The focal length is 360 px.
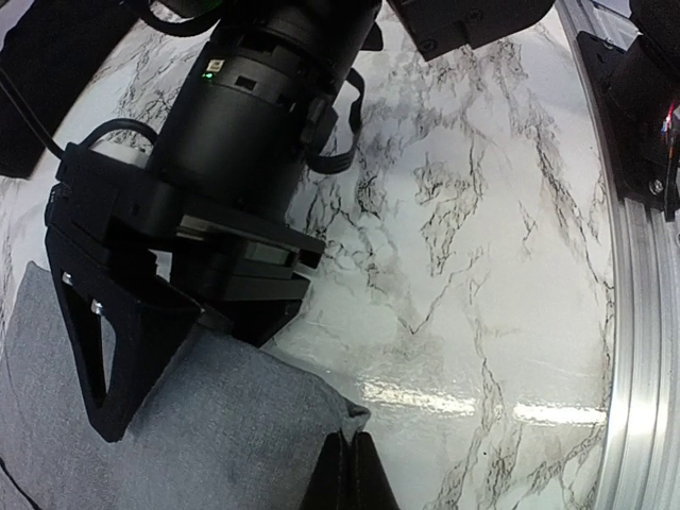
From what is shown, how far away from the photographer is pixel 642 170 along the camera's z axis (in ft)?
0.654

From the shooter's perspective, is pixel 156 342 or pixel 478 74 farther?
pixel 478 74

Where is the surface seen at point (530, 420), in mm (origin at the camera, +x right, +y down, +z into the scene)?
(96, 82, 158)

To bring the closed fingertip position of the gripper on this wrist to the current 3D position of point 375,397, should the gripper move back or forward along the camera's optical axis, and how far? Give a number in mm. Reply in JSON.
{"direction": "forward", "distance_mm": 70}

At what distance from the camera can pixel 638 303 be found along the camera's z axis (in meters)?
0.177

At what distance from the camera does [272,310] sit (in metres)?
0.150

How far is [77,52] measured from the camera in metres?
0.232

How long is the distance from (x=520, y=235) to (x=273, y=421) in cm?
16.2

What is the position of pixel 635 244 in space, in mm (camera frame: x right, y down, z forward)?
(197, -12, 189)

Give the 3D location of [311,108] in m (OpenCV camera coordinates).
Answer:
(-0.011, -0.049, 0.106)

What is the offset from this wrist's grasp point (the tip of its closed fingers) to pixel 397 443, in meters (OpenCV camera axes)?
(0.024, 0.034, 0.063)

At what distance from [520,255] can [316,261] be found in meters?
0.116

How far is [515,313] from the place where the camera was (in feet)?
0.576

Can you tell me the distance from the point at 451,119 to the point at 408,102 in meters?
0.030

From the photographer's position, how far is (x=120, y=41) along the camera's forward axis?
0.836 feet

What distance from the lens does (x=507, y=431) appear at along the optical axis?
6.16 inches

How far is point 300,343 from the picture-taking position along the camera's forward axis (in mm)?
172

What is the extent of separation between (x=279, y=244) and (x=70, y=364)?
0.144 meters

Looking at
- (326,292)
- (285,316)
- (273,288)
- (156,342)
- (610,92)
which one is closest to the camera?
(156,342)

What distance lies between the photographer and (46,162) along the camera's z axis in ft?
0.691

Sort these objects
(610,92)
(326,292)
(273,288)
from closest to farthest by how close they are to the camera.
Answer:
1. (273,288)
2. (326,292)
3. (610,92)

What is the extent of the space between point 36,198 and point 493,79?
0.360 metres

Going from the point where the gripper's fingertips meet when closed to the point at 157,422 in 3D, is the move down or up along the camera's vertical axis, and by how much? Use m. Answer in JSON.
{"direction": "down", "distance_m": 0.020}

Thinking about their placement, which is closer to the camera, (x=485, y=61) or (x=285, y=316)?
(x=285, y=316)

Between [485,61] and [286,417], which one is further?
[485,61]

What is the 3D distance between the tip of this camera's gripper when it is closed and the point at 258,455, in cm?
6.2

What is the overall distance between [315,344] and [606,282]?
0.177 meters
